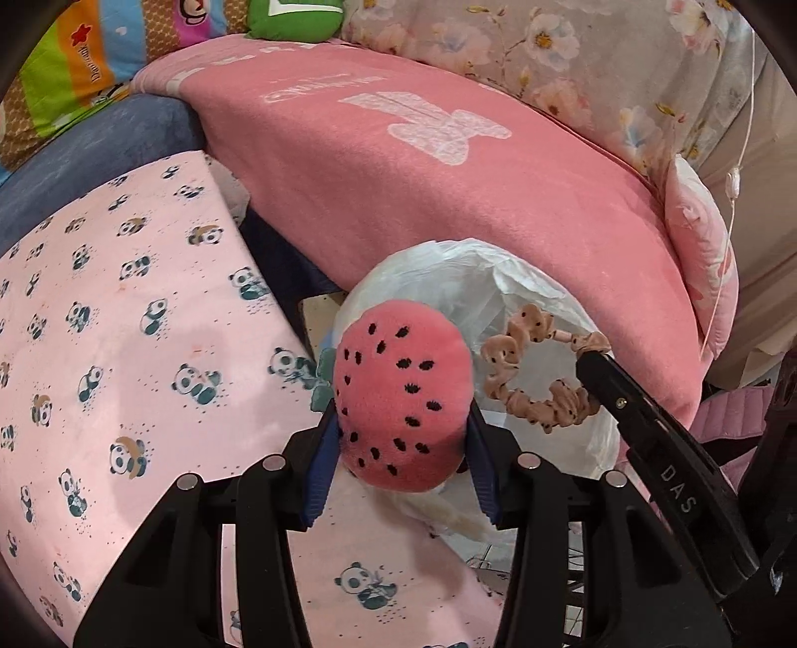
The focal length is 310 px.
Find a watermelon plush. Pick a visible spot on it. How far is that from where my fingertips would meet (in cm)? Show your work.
Where the fingertips would meet: pixel (399, 404), depth ~ 13.1 cm
Watermelon plush: pixel (401, 394), depth ~ 9.8 cm
Ahead = object depth - fingertip depth = 9.8 - 13.1 = -3.3 cm
Right of the fingertips ~ 0.1 cm
Down from the fingertips ~ -1.2 cm
Distance = sqrt(ahead**2 + right**2 + down**2) = sqrt((-3.3)**2 + 0.1**2 + (-1.2)**2) = 3.5 cm
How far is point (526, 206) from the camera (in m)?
0.320
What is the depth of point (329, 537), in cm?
14.4
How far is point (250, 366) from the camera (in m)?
0.188
